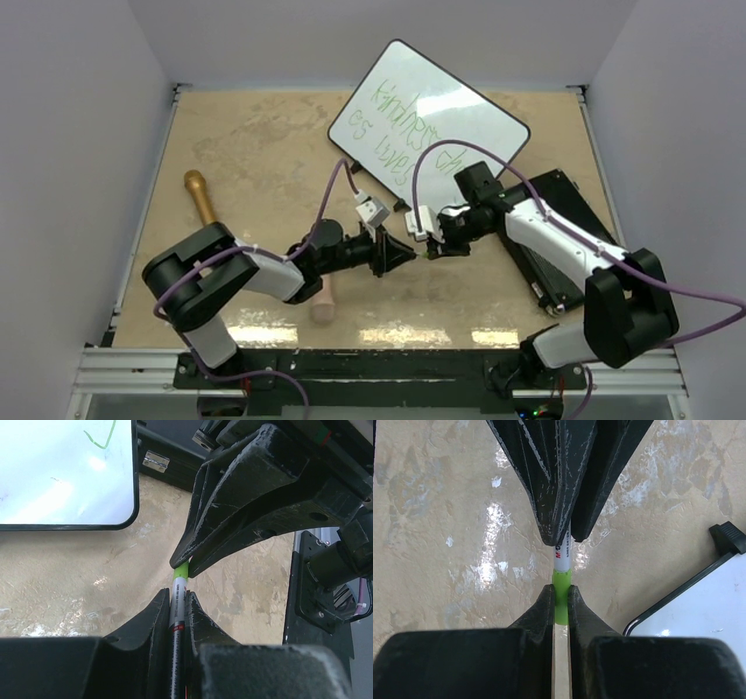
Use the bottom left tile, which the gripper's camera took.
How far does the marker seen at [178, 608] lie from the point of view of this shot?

About 129 mm.

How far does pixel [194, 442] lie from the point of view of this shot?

About 319 mm.

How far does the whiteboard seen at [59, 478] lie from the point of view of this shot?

About 194 mm.

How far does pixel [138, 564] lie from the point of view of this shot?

About 252 mm.

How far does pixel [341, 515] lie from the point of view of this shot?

About 93 mm.

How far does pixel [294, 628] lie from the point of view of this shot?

About 310 mm.

